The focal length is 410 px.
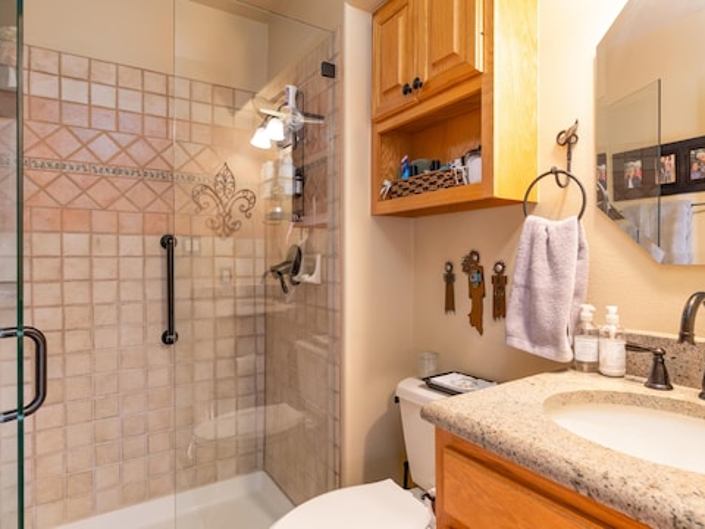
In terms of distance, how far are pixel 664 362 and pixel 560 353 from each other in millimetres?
231

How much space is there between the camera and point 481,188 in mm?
1215

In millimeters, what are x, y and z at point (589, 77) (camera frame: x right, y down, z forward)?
(678, -534, 1130)

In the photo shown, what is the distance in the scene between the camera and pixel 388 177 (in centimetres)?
169

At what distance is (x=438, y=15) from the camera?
1.32 meters

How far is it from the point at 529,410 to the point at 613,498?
27 cm

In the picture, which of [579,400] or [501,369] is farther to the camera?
[501,369]

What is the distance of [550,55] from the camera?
1.23 metres

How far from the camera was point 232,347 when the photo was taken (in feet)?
6.83

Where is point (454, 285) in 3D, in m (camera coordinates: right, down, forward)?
(0.41, 0.08, 1.60)

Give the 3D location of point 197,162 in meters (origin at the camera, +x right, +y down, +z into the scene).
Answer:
(-0.66, -0.44, 1.83)

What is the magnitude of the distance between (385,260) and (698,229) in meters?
1.07

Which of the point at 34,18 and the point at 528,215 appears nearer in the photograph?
the point at 528,215

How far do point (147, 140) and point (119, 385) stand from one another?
1.21 m

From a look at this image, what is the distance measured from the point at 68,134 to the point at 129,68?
17.3 inches

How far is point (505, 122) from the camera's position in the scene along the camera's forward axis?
1.19m

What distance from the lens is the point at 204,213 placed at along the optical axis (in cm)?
184

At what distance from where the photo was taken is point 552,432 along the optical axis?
668 mm

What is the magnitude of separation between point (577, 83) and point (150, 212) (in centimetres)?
193

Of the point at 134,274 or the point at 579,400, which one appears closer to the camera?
the point at 579,400

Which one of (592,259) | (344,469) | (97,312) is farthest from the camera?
(97,312)

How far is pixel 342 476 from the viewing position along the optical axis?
166 centimetres

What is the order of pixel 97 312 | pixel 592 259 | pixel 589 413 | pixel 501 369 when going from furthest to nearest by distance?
pixel 97 312 → pixel 501 369 → pixel 592 259 → pixel 589 413
